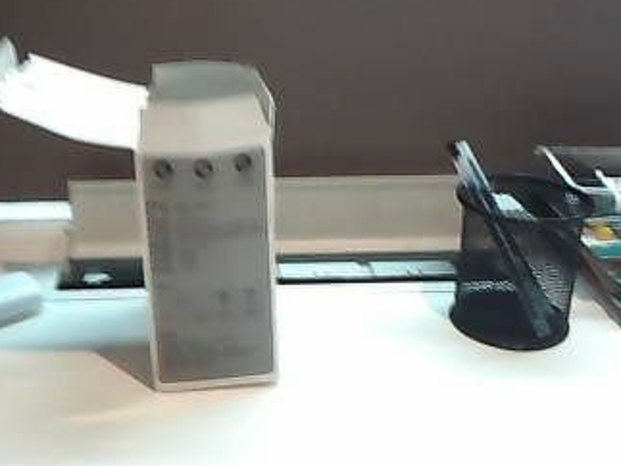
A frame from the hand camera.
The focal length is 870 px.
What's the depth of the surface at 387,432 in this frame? The surface at 387,432 sits about 52.4 centimeters away.
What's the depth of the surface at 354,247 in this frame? The surface at 354,247 sits about 75.6 centimeters away.
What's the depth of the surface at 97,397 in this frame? The surface at 97,397 sits about 54.6 centimeters away.
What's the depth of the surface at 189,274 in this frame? The surface at 189,274 sits about 51.7 centimeters away.
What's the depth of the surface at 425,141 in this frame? The surface at 425,141 sits about 77.9 centimeters away.
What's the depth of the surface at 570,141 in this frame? The surface at 570,141 sits about 79.4 centimeters away.
